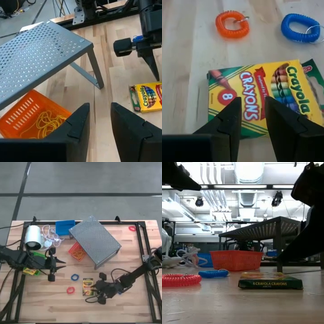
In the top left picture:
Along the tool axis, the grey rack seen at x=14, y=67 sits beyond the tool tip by 17.1 cm.
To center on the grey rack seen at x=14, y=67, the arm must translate left.
